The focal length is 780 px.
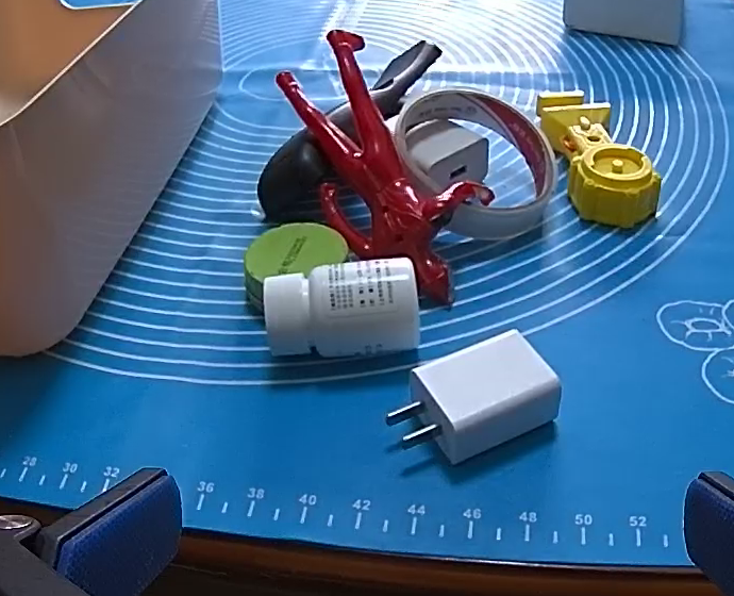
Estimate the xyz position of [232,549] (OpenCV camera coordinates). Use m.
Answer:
(-0.049, 0.089, 0.271)

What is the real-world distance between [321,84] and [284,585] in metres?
0.354

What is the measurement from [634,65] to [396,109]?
0.664 feet

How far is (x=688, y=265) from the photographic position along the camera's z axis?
1.192 ft

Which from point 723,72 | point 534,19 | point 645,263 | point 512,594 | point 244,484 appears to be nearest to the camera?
point 512,594

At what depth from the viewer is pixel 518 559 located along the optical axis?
0.256 meters

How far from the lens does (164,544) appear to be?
0.411 ft

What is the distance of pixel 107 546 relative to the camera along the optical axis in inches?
4.23

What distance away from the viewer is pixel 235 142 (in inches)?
18.56

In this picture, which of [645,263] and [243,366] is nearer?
[243,366]

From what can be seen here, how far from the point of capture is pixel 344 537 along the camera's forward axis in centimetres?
26.8

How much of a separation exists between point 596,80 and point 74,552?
48.8 cm

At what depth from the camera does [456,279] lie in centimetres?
36.5

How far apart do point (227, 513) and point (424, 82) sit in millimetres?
339

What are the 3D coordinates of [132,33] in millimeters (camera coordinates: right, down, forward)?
(-111, -121, 344)

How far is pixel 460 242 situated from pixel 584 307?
7.2 cm

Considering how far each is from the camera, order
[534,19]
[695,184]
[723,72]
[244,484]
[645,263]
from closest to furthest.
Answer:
[244,484] < [645,263] < [695,184] < [723,72] < [534,19]

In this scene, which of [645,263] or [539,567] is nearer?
[539,567]

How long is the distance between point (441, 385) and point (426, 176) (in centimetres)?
12.2

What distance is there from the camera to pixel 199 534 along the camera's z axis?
275 millimetres

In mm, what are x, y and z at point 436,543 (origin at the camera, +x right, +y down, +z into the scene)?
(23, 84, 264)

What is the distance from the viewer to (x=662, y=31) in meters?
0.542

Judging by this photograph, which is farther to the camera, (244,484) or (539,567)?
(244,484)
